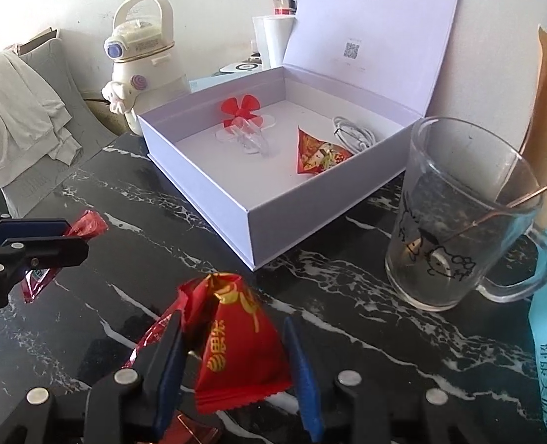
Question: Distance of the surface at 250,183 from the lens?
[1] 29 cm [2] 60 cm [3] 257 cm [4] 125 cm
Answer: 1

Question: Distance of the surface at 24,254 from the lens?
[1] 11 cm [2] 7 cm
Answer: 1

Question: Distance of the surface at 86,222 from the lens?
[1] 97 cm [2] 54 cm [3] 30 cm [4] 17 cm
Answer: 4

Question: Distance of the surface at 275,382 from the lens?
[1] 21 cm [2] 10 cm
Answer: 2

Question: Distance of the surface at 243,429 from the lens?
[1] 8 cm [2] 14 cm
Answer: 2

